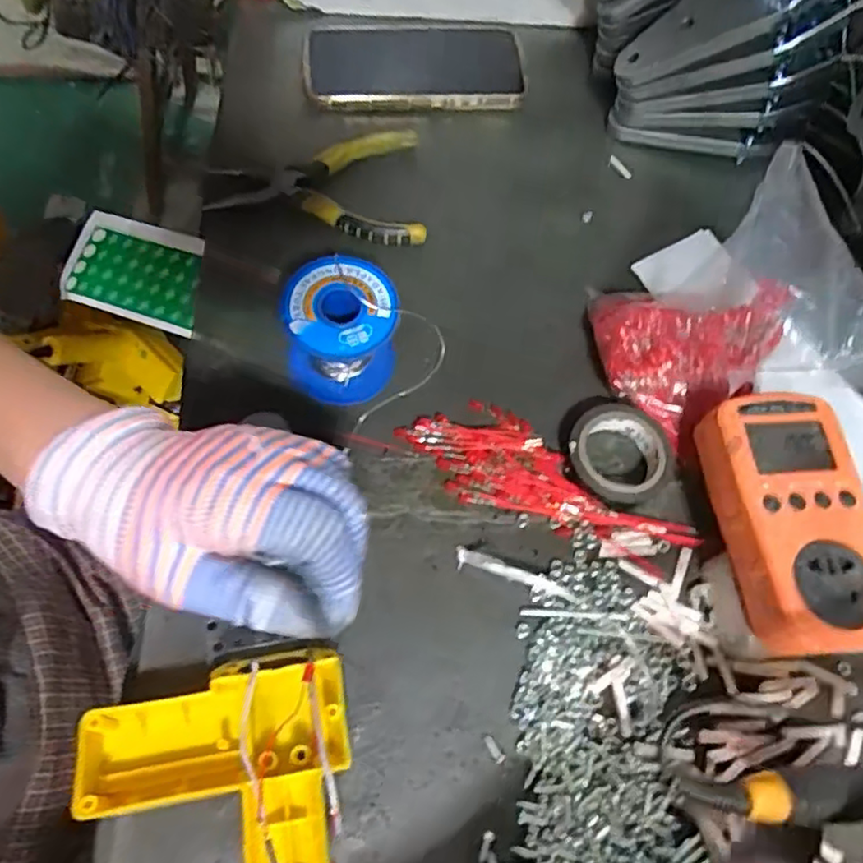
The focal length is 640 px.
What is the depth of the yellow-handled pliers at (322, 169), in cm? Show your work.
Edge pixels: (204, 181), (426, 236)
True size across the view: about 15.7 cm
Apparent size = sqrt((426 - 204)^2 + (236 - 181)^2) = 229 px
Depth = focal length * true size / apparent size = 640 * 15.7 / 229 = 43.9 cm
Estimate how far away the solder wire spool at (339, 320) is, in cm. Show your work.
Edge pixels: (339, 254), (339, 406)
True size across the view: about 8.7 cm
Apparent size = 406 - 254 = 152 px
Depth = focal length * true size / apparent size = 640 * 8.7 / 152 = 36.6 cm
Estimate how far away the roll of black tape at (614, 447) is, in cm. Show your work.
Edge pixels: (568, 455), (673, 455)
True size across the view: about 6.2 cm
Apparent size = 673 - 568 = 105 px
Depth = focal length * true size / apparent size = 640 * 6.2 / 105 = 37.8 cm
